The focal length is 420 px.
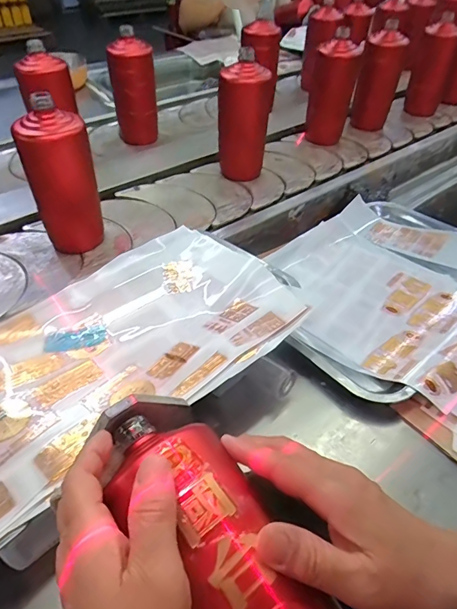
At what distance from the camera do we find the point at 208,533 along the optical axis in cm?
21.5

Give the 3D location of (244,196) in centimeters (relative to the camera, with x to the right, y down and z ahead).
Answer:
(2.8, -18.4, 70.9)

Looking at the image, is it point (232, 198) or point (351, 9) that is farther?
point (351, 9)

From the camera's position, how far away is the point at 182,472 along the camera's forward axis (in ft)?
0.76

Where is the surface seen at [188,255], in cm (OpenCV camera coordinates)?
(-5.0, -6.2, 52.5)

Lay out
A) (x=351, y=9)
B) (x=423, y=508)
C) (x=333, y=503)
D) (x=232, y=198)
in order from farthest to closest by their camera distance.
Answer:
(x=351, y=9) → (x=232, y=198) → (x=423, y=508) → (x=333, y=503)

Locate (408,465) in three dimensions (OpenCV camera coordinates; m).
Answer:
(0.163, 0.146, 0.377)

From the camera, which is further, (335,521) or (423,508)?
(423,508)

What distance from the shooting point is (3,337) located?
422mm

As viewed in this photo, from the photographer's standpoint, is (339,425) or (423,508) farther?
(339,425)

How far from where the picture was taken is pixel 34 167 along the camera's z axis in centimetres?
49.8

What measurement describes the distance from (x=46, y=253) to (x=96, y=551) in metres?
0.47

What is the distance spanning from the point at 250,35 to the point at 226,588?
0.97 metres

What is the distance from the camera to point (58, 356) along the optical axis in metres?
0.41

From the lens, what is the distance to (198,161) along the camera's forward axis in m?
0.75

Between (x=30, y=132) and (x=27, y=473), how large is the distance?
0.37 metres

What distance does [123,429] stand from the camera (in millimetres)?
277

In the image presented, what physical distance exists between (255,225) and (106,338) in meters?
0.31

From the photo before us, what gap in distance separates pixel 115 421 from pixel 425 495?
275 mm

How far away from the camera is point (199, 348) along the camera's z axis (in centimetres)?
40.6

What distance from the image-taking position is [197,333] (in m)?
0.43

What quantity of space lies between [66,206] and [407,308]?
455mm

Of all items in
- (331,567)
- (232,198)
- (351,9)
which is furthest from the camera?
(351,9)
